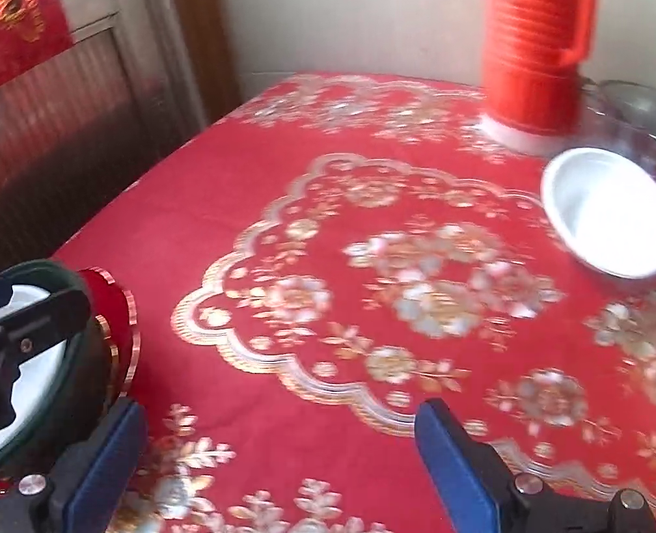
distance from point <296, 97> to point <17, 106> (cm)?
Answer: Around 45.2 centimetres
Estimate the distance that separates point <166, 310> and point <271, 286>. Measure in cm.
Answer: Around 8.8 centimetres
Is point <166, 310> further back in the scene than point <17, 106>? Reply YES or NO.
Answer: NO
